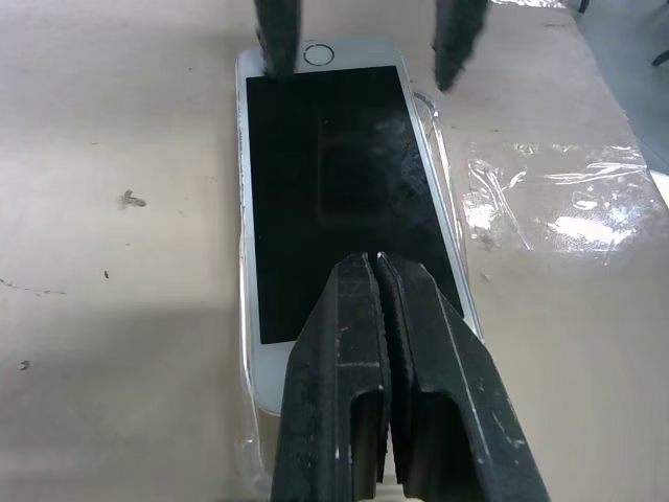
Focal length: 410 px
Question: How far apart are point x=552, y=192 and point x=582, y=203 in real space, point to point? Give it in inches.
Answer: 0.4

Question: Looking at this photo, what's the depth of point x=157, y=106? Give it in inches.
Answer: 5.3

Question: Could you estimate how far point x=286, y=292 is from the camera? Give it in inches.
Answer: 4.2

